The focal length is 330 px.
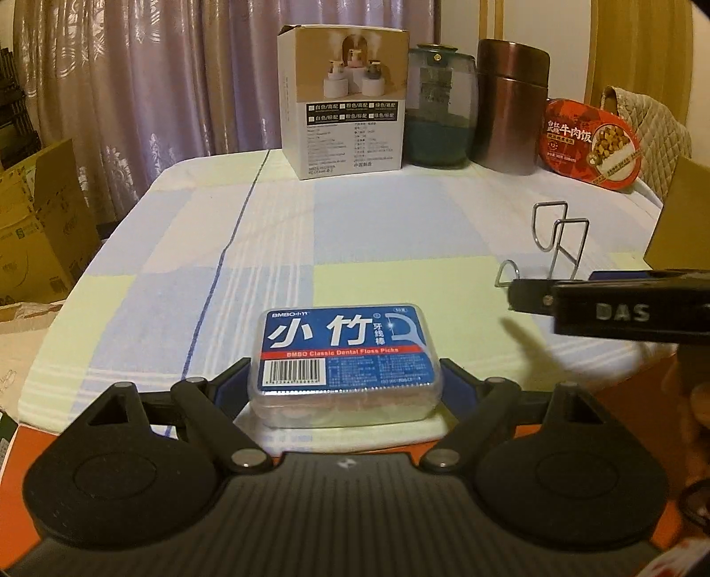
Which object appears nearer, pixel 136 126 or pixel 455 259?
pixel 455 259

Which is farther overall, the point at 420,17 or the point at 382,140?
the point at 420,17

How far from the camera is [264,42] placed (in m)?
0.94

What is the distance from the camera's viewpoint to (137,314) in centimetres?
19.7

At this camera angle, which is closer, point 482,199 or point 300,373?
point 300,373

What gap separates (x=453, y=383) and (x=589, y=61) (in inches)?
27.46

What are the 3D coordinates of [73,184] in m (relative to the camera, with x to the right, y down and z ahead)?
(-0.786, -0.281, 0.682)

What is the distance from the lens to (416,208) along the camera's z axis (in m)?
0.32

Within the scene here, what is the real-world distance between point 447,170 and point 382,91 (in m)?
0.14

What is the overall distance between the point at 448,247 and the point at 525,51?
317mm

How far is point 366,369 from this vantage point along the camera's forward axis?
0.426ft

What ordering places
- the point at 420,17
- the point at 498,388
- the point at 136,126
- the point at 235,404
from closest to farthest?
the point at 498,388 < the point at 235,404 < the point at 420,17 < the point at 136,126

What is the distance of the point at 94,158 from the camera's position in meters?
1.05

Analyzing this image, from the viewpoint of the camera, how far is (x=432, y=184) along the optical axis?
14.37 inches

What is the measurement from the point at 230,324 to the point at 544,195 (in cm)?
38.9

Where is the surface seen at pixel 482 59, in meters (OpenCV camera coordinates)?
(0.186, -0.305, 0.351)

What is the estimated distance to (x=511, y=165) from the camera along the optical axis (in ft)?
1.34

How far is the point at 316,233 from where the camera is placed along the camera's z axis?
275mm

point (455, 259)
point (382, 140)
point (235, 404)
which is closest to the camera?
point (235, 404)

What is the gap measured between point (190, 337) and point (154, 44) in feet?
4.28

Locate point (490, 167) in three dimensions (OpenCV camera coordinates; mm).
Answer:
(203, -163, 421)

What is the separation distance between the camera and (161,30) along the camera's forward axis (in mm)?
821

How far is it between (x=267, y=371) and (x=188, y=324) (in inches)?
3.70
